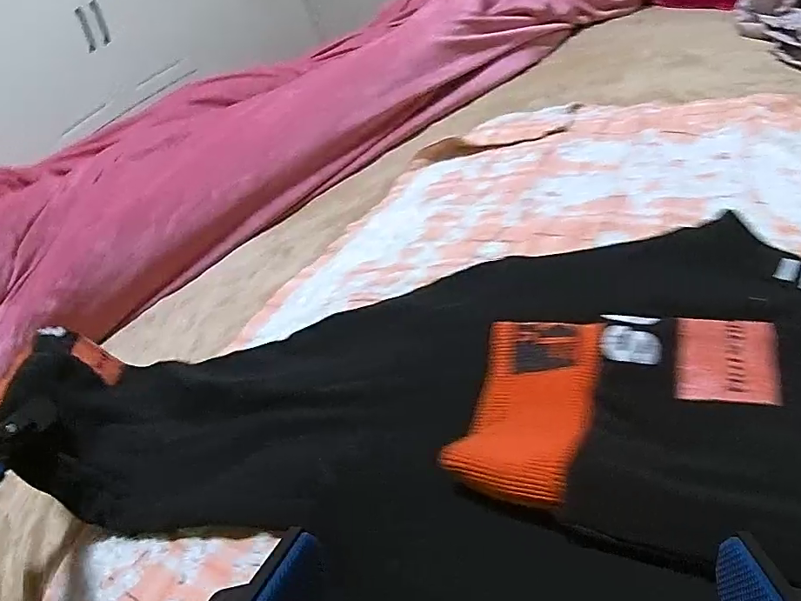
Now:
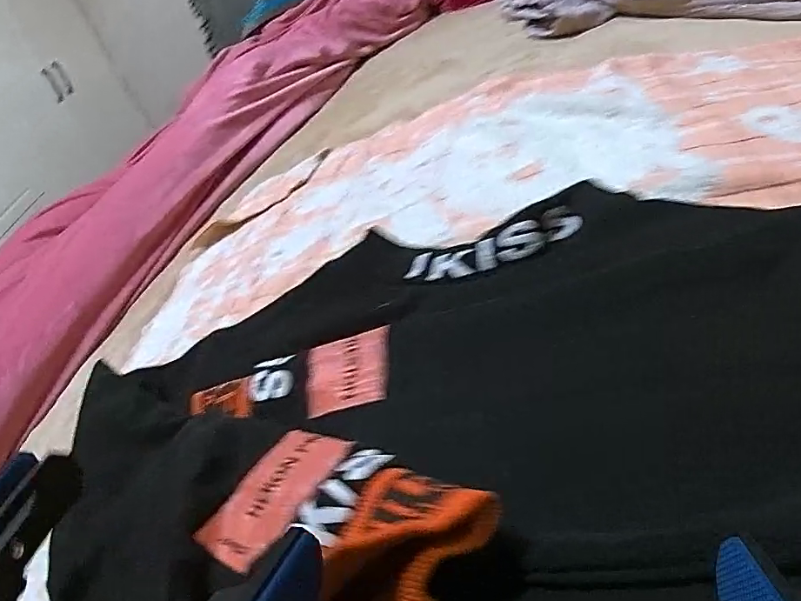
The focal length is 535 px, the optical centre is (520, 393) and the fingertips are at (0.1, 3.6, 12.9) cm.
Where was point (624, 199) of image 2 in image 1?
out of view
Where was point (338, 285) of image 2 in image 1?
[694, 258]
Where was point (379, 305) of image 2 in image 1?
[750, 297]
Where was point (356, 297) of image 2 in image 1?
[718, 279]
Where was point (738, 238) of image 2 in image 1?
out of view
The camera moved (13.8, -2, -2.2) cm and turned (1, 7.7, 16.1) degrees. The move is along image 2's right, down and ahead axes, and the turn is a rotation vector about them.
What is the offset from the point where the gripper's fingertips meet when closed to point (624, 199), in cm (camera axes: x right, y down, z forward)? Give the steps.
In image 1: out of view, so can't triangulate
Depth by eye ≈ 26.3 cm
Right of the camera ≈ 5.4 cm
Down from the camera ≈ -10.2 cm
Offset = (right, down, depth) − fingertips = (5.4, -10.2, 26.3) − (0.1, 3.6, 12.9) = (5.3, -13.8, 13.4) cm
Between the fingers? no
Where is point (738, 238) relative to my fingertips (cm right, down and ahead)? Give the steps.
In image 1: out of view, so can't triangulate
Depth by eye ≈ 22.0 cm
Right of the camera ≈ 9.9 cm
Down from the camera ≈ -7.0 cm
Offset = (right, down, depth) − fingertips = (9.9, -7.0, 22.0) − (0.1, 3.6, 12.9) = (9.8, -10.6, 9.1) cm
Between the fingers? no
